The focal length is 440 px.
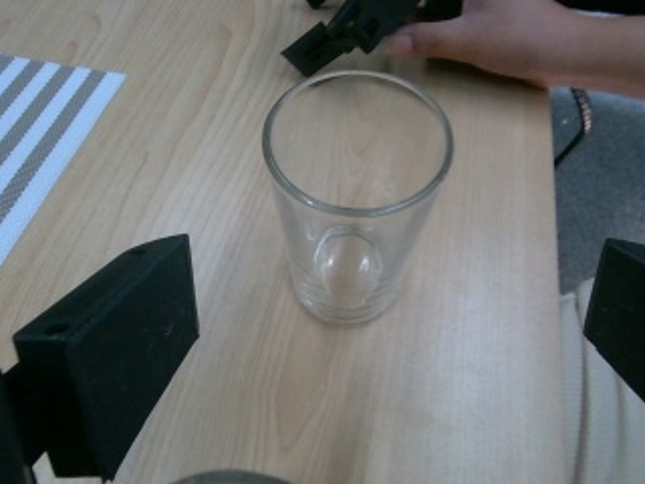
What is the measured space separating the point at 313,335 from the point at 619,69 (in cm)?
25.5

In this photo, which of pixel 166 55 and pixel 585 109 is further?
pixel 585 109

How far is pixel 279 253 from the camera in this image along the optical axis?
247mm

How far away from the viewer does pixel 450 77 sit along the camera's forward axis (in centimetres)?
31.6

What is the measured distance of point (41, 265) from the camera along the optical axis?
0.24 meters

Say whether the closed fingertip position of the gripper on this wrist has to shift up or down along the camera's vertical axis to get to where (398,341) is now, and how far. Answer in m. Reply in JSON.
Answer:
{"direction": "down", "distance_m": 0.043}

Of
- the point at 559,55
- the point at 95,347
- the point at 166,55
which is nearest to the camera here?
the point at 95,347

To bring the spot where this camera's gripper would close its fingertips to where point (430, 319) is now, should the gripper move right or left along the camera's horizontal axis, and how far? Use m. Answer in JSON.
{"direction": "right", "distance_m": 0.040}

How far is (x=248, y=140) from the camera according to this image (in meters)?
0.29

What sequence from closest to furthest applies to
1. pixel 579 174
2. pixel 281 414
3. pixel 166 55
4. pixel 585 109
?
pixel 281 414, pixel 166 55, pixel 585 109, pixel 579 174

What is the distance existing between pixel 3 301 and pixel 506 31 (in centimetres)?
32.9

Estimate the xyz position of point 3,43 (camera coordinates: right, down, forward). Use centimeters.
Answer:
(-23.1, -14.4, 33.2)

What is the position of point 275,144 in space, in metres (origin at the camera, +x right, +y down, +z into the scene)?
(-0.016, -0.034, 0.154)

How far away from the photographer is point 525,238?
0.820 ft

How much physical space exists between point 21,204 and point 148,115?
0.302 feet

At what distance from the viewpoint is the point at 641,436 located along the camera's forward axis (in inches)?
8.66

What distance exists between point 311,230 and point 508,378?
5.35 inches

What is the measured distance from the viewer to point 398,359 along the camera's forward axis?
0.22 metres

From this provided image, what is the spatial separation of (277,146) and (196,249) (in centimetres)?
11.4

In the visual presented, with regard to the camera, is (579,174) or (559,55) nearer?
(559,55)

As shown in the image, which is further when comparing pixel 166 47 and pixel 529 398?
pixel 166 47

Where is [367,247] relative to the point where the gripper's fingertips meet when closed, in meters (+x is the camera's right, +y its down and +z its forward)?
(-0.001, -0.006, 0.039)

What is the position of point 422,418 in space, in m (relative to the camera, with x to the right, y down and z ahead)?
(0.047, 0.083, 0.203)

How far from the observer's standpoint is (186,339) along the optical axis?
95 mm

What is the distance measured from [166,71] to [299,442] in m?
0.26

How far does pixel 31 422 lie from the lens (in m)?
0.06

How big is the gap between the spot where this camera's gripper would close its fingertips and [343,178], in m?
0.11
